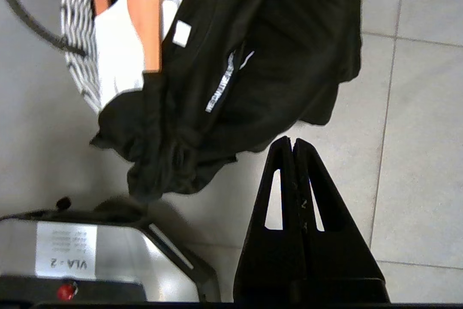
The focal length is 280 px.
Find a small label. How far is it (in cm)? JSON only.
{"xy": [66, 239], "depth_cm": 46.7}
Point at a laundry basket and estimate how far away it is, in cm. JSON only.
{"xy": [76, 42], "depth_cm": 39.4}
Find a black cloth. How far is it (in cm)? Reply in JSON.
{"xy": [180, 140], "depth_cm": 35.2}
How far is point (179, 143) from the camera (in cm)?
35.4
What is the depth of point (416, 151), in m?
0.747
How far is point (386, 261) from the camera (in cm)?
76.6
